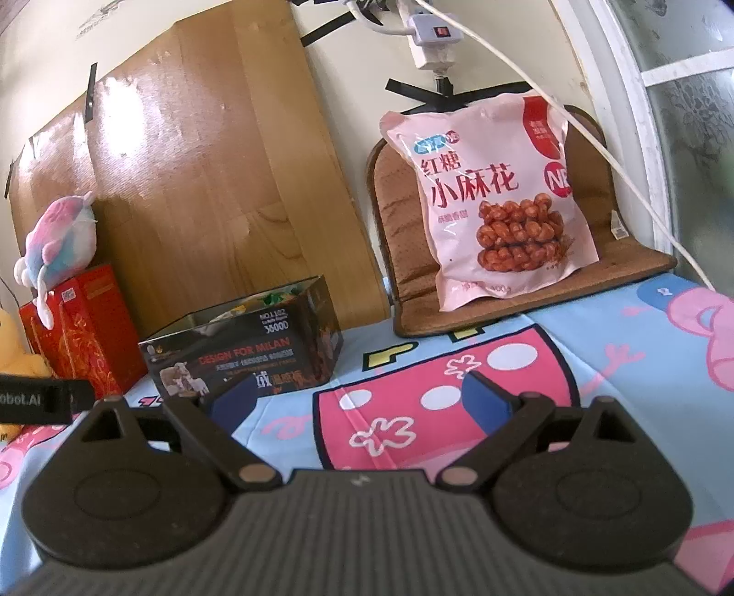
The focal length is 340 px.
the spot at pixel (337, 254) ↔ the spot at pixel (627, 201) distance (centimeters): 44.8
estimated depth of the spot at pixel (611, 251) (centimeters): 35.9
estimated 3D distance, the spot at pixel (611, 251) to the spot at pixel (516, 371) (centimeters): 28.7
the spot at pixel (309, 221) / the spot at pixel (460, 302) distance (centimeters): 21.6
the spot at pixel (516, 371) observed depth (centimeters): 21.6
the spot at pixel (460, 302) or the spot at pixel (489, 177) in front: spot at pixel (489, 177)
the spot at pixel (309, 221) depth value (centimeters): 43.4
